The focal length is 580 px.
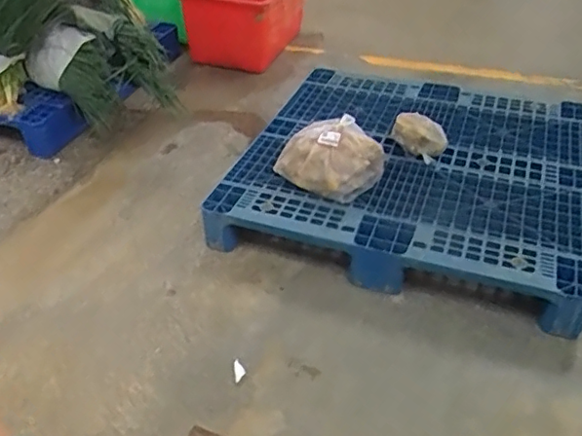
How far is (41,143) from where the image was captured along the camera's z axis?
2.191m

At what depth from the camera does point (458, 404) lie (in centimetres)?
138.2

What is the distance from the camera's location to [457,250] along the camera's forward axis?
1.573m

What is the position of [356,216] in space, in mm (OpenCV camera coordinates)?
(192, -4, 1695)

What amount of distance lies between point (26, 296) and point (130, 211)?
44.8 centimetres

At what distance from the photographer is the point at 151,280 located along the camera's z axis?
5.722ft

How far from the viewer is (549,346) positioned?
59.00 inches

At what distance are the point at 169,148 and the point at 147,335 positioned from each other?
3.331 feet

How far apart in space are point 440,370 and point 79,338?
0.959 meters

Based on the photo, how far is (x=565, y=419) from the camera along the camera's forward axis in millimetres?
1358

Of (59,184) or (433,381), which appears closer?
(433,381)

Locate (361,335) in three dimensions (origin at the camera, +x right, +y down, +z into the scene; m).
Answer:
(0.188, 0.316, 1.550)

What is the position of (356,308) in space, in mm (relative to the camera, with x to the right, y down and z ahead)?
(184, 255, 1630)

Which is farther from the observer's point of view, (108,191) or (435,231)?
(108,191)

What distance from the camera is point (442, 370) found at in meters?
1.466

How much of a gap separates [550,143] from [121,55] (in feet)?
5.141

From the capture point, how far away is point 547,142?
1994 millimetres

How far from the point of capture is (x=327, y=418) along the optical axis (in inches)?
52.60

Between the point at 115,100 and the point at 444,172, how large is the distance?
1193mm

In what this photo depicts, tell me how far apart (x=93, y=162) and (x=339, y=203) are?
1030 millimetres

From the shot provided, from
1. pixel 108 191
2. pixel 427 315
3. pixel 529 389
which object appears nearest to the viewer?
pixel 529 389

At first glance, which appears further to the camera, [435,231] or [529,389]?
[435,231]

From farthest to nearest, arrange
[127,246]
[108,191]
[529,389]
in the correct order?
[108,191] > [127,246] > [529,389]
